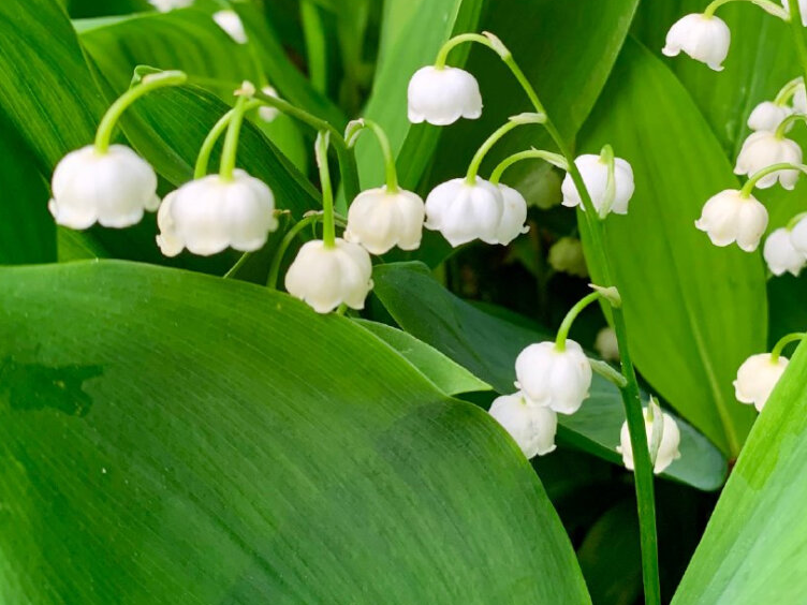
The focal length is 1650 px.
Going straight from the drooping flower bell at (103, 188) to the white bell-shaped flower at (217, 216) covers 1 centimeter.
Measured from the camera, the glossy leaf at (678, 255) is 18 centimeters away.
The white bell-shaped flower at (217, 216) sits 13 centimeters from the camera.
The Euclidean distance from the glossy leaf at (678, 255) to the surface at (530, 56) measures 3 centimeters.
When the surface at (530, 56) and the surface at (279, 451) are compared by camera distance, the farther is the surface at (530, 56).
